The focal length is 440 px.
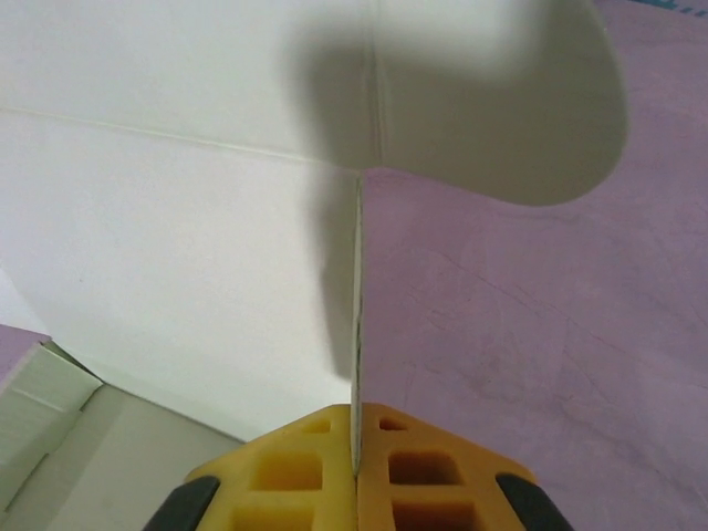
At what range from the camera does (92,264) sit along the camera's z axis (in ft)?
0.431

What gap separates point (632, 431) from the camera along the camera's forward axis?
17.2 cm

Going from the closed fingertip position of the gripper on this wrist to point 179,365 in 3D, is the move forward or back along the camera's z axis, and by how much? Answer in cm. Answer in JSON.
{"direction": "forward", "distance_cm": 6.5}

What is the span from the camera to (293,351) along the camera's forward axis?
4.58 inches

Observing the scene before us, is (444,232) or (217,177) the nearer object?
(217,177)

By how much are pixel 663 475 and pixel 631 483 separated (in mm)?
12

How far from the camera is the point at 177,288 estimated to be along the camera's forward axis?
12.0 cm

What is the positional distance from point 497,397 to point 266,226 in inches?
5.62

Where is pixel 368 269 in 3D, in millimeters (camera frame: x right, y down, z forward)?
(11, 1, 242)

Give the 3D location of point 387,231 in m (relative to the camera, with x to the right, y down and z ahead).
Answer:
(0.023, -0.021, 0.257)

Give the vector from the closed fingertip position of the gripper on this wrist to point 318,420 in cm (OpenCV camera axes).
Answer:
(-0.7, -0.6, -1.1)

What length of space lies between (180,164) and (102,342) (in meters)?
0.115

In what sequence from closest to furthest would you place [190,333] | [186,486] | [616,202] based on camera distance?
[186,486] < [190,333] < [616,202]

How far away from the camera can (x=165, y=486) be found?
184 mm

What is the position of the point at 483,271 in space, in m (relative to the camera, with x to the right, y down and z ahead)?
(0.071, 0.002, 0.229)

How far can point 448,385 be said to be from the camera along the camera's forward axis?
0.639ft

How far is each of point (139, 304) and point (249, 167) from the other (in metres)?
0.077

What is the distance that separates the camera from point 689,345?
18.9 cm

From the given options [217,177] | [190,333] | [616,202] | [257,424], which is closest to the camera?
[217,177]

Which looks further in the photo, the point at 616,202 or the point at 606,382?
the point at 616,202

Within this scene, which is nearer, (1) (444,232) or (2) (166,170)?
(2) (166,170)

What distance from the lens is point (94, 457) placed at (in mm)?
195

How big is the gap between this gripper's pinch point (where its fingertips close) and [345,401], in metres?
0.028

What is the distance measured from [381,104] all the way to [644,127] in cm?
29.1

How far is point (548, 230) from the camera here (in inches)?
9.44

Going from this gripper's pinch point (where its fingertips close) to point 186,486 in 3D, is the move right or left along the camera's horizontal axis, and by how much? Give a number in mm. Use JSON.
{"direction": "left", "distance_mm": 25}

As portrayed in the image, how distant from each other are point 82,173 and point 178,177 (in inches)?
1.23
